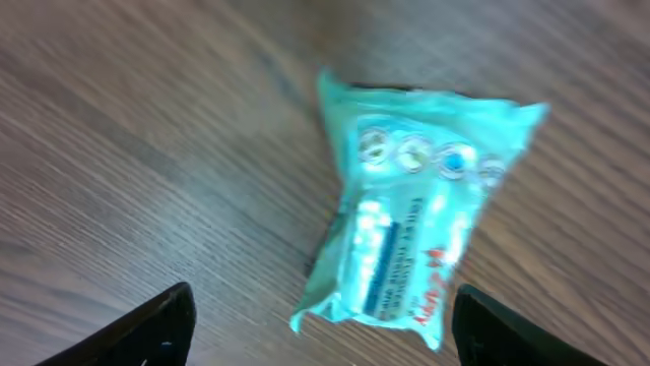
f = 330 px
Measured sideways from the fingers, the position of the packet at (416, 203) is 4cm right.
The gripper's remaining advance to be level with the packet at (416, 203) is 5cm.
